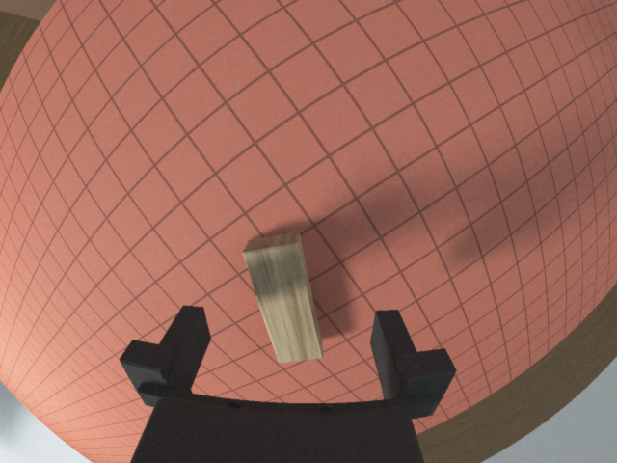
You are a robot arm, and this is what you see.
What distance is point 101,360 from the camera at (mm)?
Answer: 225 millimetres.
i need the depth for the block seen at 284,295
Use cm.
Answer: 16.7 centimetres.
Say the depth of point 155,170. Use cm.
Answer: 16.0 centimetres.
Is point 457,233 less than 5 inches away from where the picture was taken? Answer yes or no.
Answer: No.
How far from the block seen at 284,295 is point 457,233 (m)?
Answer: 0.128 metres.
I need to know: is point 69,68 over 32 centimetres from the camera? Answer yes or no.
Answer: No.
